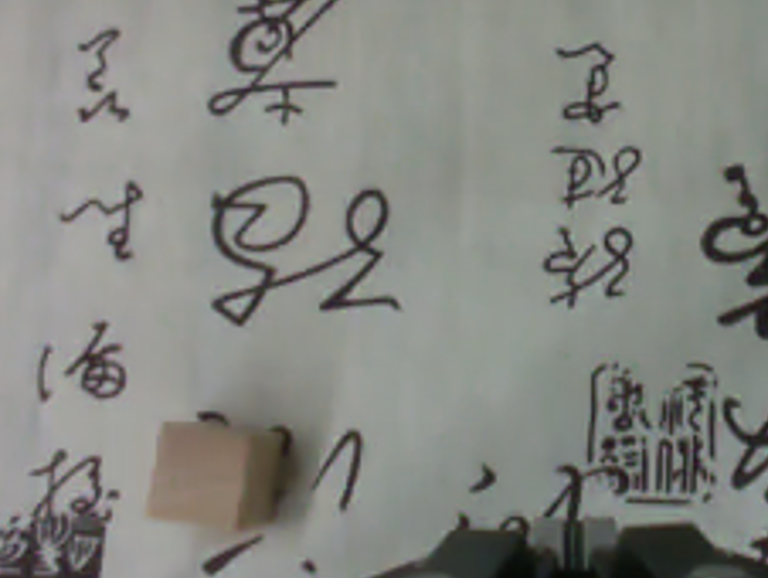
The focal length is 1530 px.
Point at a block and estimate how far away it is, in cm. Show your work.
Position in the image: (219, 464)
Edges: (156, 466), (277, 486)
Size in the image = sqrt((277 - 156)^2 + (486 - 466)^2) = 123 px
True size: about 2.5 cm
Depth = focal length * true size / size in the image = 1530 * 2.5 / 123 = 31.1 cm
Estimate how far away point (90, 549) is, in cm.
33.0
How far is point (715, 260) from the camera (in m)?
0.325
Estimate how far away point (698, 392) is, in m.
0.326
